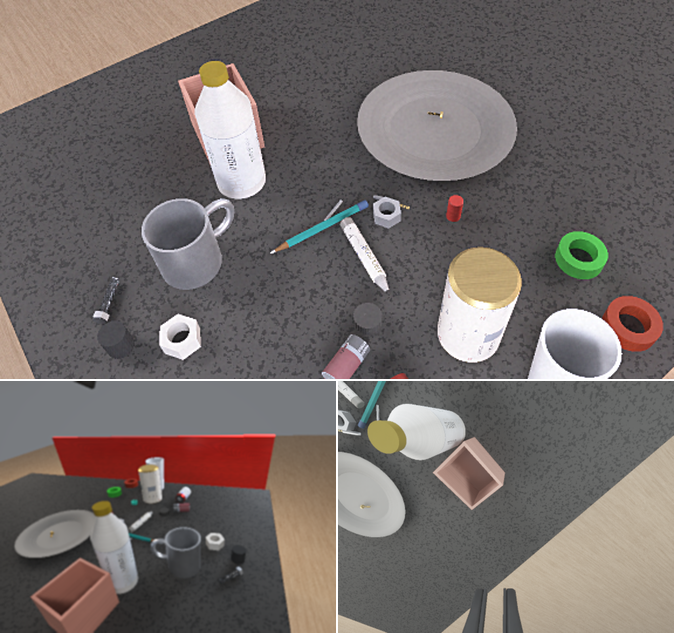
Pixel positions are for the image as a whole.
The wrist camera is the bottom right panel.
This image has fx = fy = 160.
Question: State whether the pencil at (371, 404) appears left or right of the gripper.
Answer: left

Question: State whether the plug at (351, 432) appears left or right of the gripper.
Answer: left

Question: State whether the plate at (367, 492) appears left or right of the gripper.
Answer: left

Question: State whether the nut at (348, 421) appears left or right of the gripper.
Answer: left

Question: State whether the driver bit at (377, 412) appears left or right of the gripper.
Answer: left

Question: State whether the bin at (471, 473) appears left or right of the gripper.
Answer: left

